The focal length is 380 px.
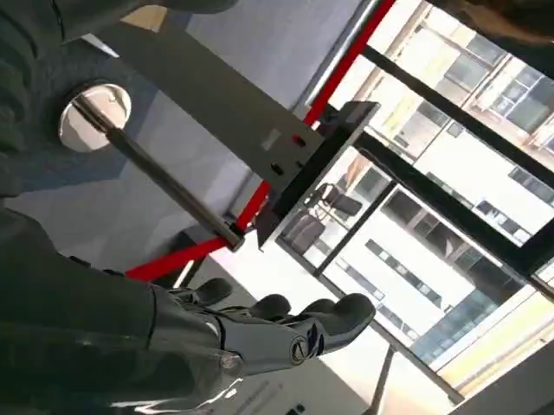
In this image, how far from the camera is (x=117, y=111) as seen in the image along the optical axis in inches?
63.83

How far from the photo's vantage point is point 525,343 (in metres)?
3.31

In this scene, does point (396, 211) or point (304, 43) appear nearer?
point (304, 43)

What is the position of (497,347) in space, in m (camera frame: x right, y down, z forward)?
(2.010, 1.278, 3.405)

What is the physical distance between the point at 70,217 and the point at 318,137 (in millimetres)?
1457

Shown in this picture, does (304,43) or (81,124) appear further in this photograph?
(304,43)

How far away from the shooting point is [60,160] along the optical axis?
5.179ft

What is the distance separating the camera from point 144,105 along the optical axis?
177.0 cm

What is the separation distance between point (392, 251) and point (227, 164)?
1.77m

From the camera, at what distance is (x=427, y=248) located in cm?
341.0

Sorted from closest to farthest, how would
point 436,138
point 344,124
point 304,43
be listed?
point 344,124 < point 304,43 < point 436,138

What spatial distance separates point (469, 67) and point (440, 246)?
5.120 ft

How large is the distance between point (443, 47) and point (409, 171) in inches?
45.05

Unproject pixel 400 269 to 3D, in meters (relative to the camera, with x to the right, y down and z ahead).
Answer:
(1.156, 0.582, 3.520)

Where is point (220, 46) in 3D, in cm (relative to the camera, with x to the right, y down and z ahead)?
(-29.3, -83.3, 192.6)

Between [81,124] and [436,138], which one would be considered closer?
[81,124]

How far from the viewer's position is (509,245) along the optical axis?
9.078 feet

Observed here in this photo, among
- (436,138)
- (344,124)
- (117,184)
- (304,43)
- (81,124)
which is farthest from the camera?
(436,138)

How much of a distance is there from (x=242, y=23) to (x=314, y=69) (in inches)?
46.53

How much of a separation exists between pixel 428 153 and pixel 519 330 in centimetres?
179.0

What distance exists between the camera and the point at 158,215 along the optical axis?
2.56 m

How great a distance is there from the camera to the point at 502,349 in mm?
3394

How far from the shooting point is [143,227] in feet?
8.21
